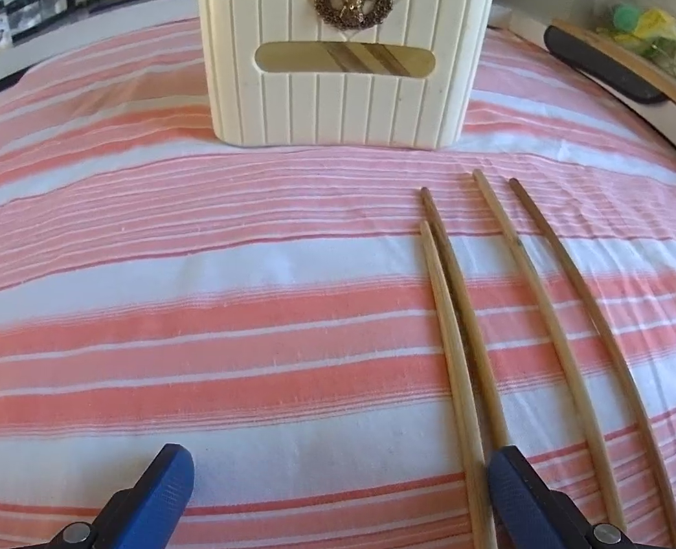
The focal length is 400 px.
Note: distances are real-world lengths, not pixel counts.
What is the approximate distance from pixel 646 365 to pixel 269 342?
0.549ft

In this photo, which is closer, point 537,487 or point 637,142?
point 537,487

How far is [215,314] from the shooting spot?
0.14m

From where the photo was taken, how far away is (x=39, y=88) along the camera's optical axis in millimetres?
364

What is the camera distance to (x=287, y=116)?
0.715ft

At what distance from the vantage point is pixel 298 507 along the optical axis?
10.0 cm

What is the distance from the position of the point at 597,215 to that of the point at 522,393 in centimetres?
15.5

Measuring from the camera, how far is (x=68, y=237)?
0.17 m

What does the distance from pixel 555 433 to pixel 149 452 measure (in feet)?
0.46

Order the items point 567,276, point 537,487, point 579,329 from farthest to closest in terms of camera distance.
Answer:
point 567,276 → point 579,329 → point 537,487

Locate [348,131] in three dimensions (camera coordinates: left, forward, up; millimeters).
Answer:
(-6, 228, 86)

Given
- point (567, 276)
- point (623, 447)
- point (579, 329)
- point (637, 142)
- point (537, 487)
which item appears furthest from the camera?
point (637, 142)

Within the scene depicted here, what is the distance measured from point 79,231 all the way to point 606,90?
0.65 m

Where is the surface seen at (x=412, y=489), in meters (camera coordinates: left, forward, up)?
(-0.022, 0.105, -0.063)

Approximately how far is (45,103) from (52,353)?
35.3cm

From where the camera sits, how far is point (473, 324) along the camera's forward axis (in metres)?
0.15

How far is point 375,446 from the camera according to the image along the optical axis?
0.11 metres

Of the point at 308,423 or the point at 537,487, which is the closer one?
the point at 537,487

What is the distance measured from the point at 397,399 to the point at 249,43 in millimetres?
187

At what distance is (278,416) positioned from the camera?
11.9cm

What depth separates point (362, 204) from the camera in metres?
0.19

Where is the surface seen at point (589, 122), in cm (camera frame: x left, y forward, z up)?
(-25.2, 33.0, 16.7)

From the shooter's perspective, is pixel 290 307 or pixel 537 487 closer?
pixel 537 487
